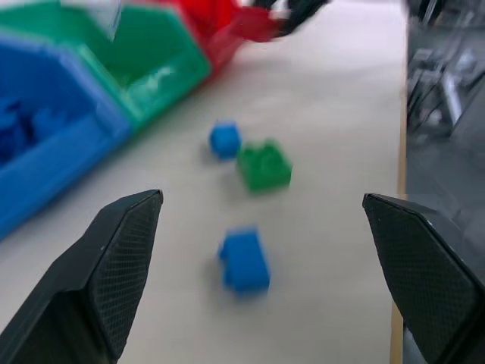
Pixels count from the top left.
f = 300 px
the blue block seen at [246, 269] distance to camera - 0.157 metres
the blue block seen at [246, 269] real-world length - 0.034 metres
the blue block seen at [246, 269] - width - 0.022 metres
